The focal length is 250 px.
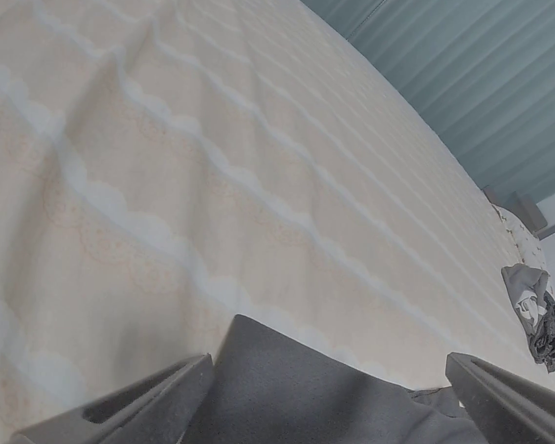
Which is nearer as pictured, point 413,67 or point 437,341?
point 437,341

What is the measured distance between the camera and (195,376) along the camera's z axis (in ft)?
0.271

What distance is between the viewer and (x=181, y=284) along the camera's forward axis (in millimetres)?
117

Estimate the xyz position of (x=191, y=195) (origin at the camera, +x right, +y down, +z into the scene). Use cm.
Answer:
(-5.0, -1.5, 14.7)

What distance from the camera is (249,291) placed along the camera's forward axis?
0.135m

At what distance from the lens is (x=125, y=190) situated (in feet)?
0.413

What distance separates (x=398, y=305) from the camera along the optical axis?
20.0 centimetres

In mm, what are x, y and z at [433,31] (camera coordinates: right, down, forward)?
(769, -1030, 983)

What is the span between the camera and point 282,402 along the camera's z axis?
101 millimetres

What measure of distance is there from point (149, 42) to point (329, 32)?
0.885 m

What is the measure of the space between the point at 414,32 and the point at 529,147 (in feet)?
3.381

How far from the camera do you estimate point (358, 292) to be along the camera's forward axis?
0.181m

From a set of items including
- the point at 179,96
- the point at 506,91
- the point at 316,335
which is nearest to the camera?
the point at 316,335

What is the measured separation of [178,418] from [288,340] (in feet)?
0.226

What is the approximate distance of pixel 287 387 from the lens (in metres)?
0.107

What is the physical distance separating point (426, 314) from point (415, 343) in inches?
1.78

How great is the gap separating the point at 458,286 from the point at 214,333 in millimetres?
348

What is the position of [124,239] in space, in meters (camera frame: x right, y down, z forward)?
(-0.073, 0.007, 0.114)

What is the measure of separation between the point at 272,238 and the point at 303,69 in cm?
33.6

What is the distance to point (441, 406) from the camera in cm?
14.6

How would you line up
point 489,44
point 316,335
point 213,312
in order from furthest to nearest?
1. point 489,44
2. point 316,335
3. point 213,312

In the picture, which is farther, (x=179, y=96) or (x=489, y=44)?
(x=489, y=44)

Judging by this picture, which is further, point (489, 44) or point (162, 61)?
point (489, 44)
